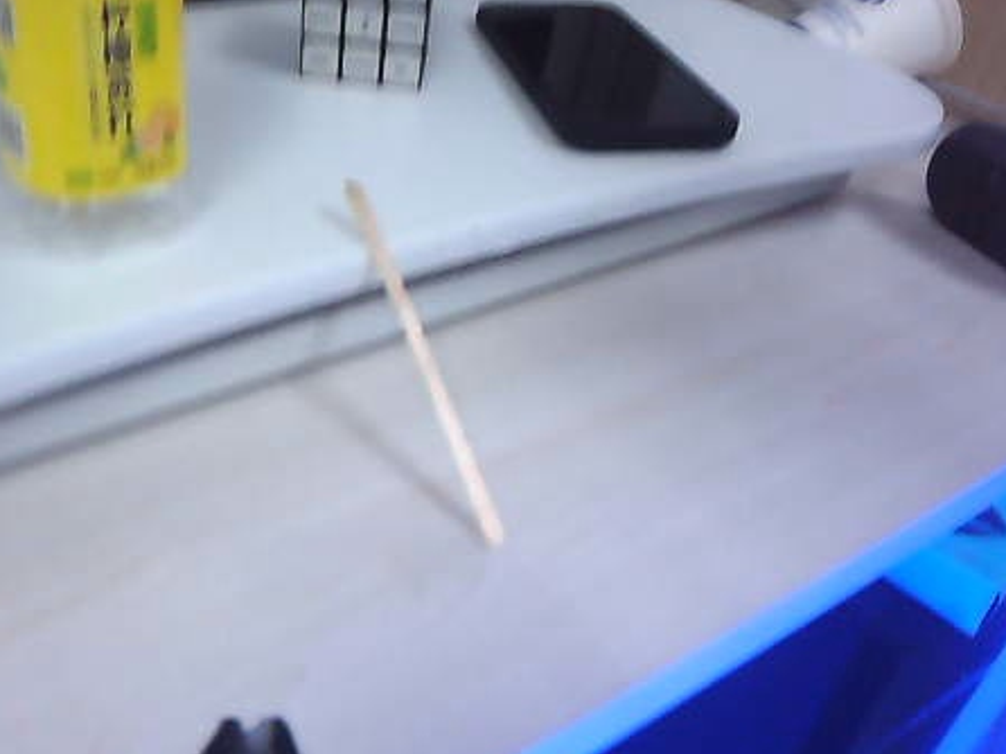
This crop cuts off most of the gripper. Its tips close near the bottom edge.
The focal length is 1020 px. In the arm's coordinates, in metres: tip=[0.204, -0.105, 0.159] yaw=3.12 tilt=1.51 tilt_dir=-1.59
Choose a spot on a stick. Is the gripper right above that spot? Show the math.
Stick: at (483, 506)
Spot straight below the gripper: below the picture
Offset right in the picture ≈ 0.056 m
Offset up in the picture ≈ 0.197 m
Picture right, in the arm's axes = (cos(yaw), sin(yaw)) = (cos(3.12), sin(3.12)) = (-1.000, 0.022)
Picture up, in the arm's axes = (-sin(yaw), cos(yaw)) = (-0.022, -1.000)
Move = offset right × picture right + offset up × picture up = 0.056 × (-1.000, 0.022) + 0.197 × (-0.022, -1.000) = (-0.060, -0.196) m
New position = tip + move = (0.204, -0.105) + (-0.060, -0.196) = (0.144, -0.301) m
Distance to move = √((-0.060)² + (-0.196)²) = 0.205 m
Lined up (within 0.02 m)? 0.205 ≥ 0.02, so no
